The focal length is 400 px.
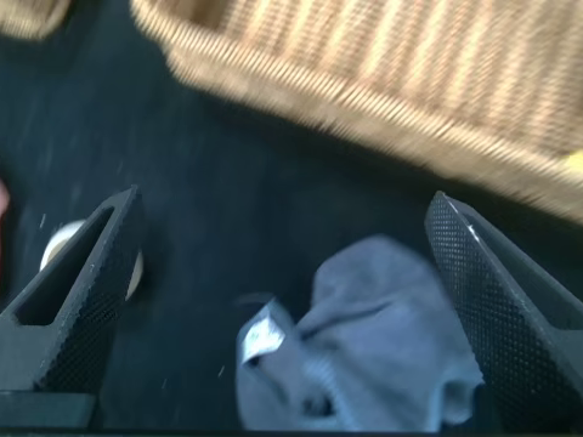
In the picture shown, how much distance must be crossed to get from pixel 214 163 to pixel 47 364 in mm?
221

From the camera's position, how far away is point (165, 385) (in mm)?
268

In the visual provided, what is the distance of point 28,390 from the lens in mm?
63

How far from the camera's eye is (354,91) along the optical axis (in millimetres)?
213

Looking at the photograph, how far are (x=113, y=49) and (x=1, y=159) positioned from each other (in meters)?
0.12

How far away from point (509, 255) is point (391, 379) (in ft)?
0.45

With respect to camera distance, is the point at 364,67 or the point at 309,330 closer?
the point at 309,330

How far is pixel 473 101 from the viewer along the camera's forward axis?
0.888 ft

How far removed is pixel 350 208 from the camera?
0.895 ft

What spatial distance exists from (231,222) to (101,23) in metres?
0.18

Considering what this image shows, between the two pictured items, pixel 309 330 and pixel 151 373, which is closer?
pixel 309 330

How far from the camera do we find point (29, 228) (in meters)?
0.28

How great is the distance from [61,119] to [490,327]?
306 millimetres

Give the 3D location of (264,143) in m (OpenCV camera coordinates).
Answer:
(-0.020, -0.052, 0.278)

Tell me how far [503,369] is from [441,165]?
0.19 meters

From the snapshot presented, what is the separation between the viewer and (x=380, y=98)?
0.21 m

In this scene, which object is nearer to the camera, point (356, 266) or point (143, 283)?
point (356, 266)

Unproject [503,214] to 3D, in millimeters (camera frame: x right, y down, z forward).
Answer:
(138, -3, 271)

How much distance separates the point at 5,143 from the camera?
283mm

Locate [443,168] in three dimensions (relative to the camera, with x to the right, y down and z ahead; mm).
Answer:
(99, -33, 267)

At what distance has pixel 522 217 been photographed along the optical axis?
271 mm
